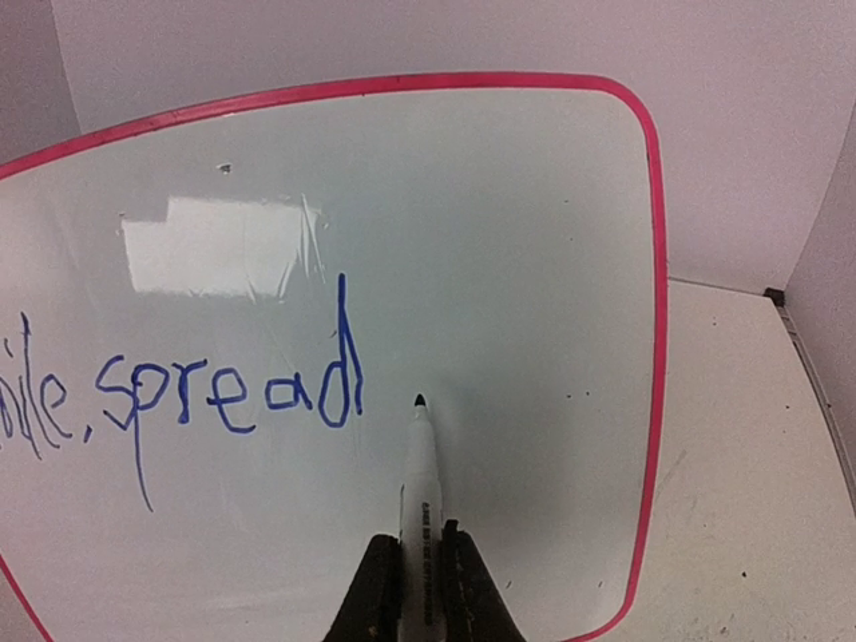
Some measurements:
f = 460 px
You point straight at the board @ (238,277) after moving 0.063 m to the left and 0.035 m up.
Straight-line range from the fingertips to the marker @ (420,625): 0.023 m.
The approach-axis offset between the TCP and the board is 0.079 m.
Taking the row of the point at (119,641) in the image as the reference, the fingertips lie above it.
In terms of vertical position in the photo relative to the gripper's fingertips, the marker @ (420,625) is further down.
